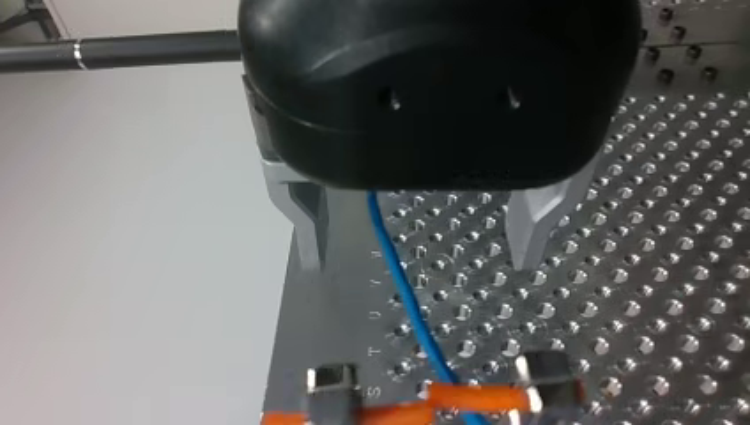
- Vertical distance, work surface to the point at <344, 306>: 0 mm.
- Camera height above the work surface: 226 mm.
